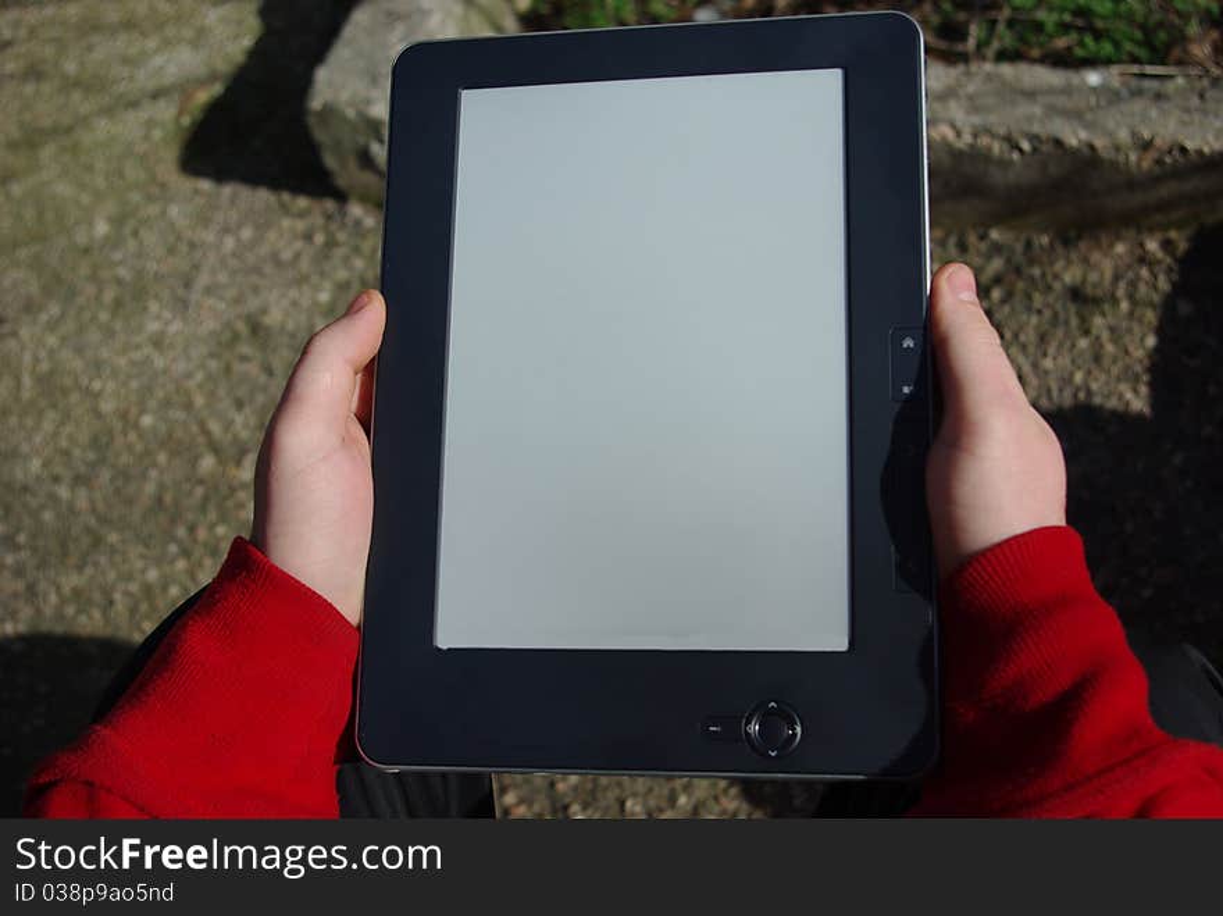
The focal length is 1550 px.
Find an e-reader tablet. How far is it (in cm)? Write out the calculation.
Location: (652, 403)
Edges: (630, 770), (680, 25)
Size in pixels = sqrt((680 - 630)^2 + (770 - 25)^2) = 747 px
Actual size: about 25.7 cm
Distance from the camera = focal length * actual size / size in pixels = 1550 * 25.7 / 747 = 53.3 cm
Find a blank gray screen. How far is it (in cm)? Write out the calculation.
Location: (648, 366)
Edges: (631, 645), (669, 78)
Size in pixels = sqrt((669 - 631)^2 + (645 - 78)^2) = 568 px
Actual size: about 19.7 cm
Distance from the camera = focal length * actual size / size in pixels = 1550 * 19.7 / 568 = 53.8 cm
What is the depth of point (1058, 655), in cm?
49.5
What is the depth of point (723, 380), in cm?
53.3
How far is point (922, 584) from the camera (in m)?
0.511
